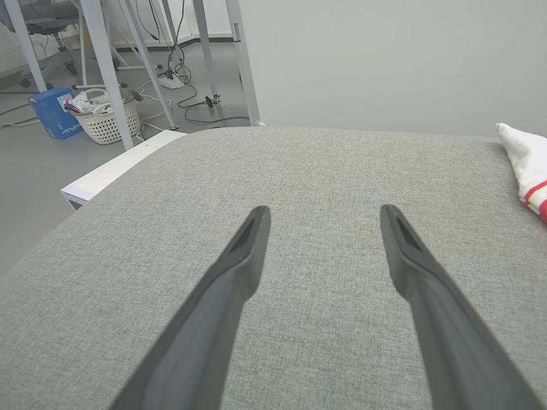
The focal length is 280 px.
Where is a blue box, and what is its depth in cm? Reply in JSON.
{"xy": [61, 126], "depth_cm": 123.0}
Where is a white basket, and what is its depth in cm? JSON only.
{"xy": [99, 127], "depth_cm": 112.5}
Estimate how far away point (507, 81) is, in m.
0.477
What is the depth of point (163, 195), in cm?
27.8
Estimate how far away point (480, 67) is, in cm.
47.6
